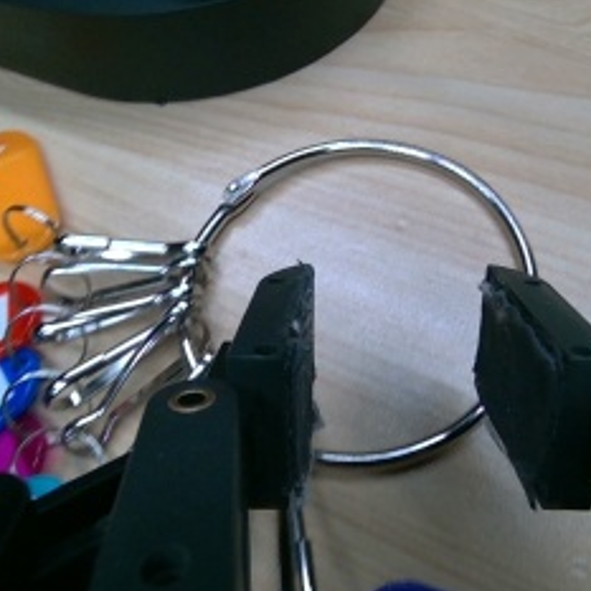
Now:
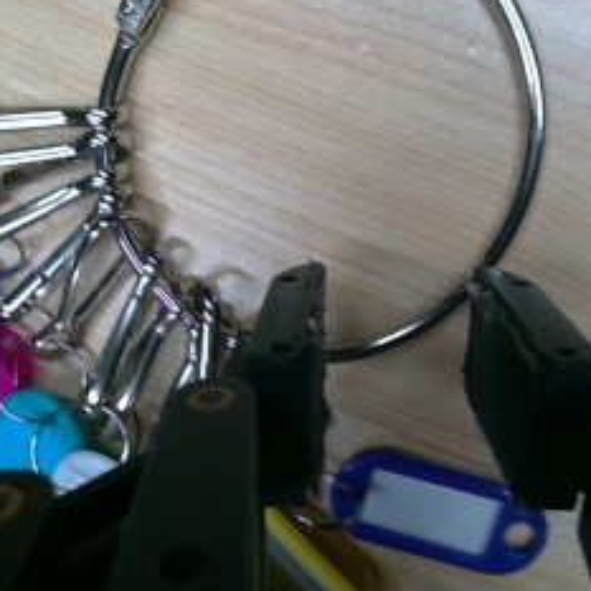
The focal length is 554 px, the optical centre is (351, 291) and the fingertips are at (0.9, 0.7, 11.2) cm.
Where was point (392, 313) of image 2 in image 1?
[416, 426]
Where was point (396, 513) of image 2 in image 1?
out of view
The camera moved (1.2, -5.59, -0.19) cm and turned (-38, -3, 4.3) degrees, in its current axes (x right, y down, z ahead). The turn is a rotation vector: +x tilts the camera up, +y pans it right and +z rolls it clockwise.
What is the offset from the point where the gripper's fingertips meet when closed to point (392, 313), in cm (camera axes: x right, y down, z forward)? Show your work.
Same point in image 1: (416, 426)
Lens distortion: small
Corrected for the turn = (416, 426) rotated by (38, 3, -4.3) degrees = (448, 33)
Disparity in y = 33 - 313 = -280 px
Pixels from centre = 33 - 291 = -258 px
Depth = (focal length * move down - pixels from centre * move ahead) / disparity = (554 * (-5.59) - (-258) * (-0.19)) / (-280) = (-3096.86 - 49.02) / (-280) = -3145.88 / (-280) = 11.2 cm
Right of the camera = (x - centre x) * depth / focal length = (392 - 351) * 11.2 / 554 = 0.8 cm
Down from the camera = (y - centre y) * depth / focal length = (313 - 291) * 11.2 / 554 = 0.4 cm
Offset = (right, down, depth) - fingertips = (0.8, 0.4, 11.2) - (0.9, 0.7, 11.2) = (-0.1, -0.3, 0.0) cm
Is that point where the fingertips would close? yes
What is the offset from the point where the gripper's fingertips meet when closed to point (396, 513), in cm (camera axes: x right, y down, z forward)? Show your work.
Same point in image 1: out of view, so can't triangulate
Depth ≈ 11.8 cm
Right of the camera = (x - centre x) * depth / focal length = (396 - 351) * 11.8 / 554 = 1.0 cm
Down from the camera = (y - centre y) * depth / focal length = (513 - 291) * 11.8 / 554 = 4.7 cm
Offset = (right, down, depth) - fingertips = (1.0, 4.7, 11.8) - (0.9, 0.7, 11.2) = (0.1, 4.0, 0.6) cm
Is that point where the fingertips would close? no
